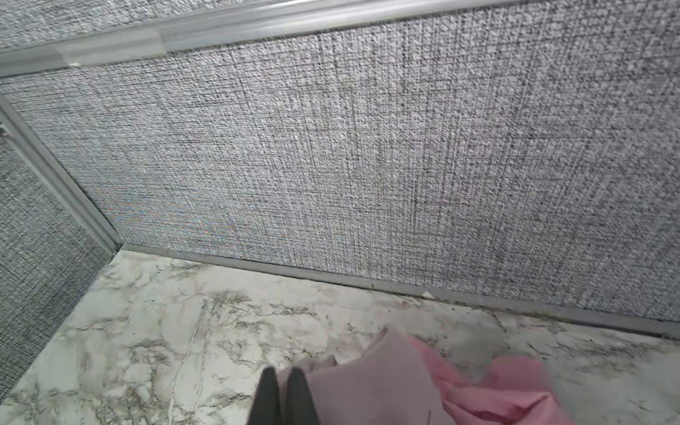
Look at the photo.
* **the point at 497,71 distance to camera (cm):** 37.5
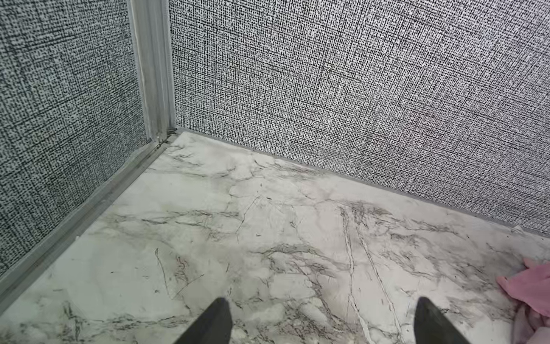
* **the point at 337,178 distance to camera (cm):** 50.8
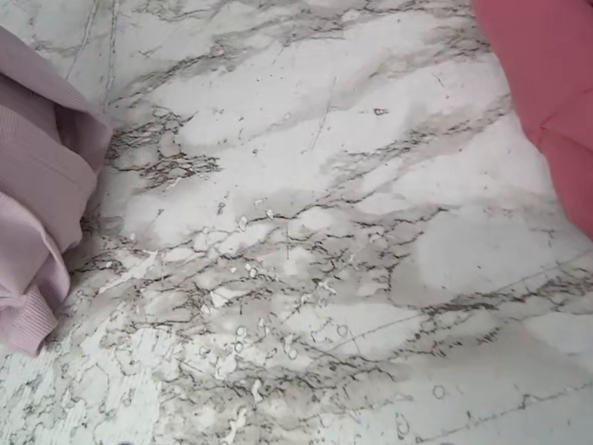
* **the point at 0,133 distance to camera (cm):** 26.5
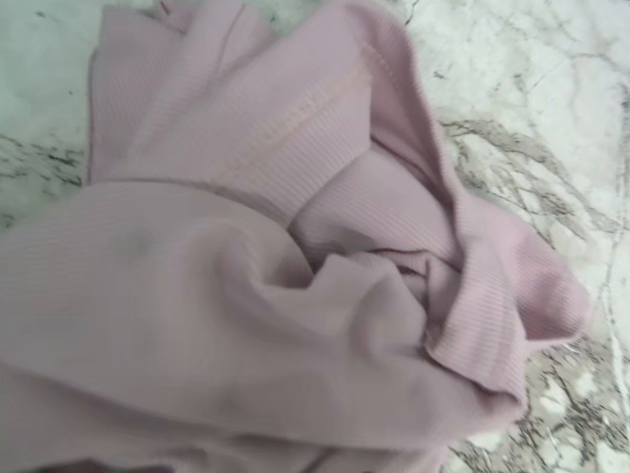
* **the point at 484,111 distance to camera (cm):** 22.9
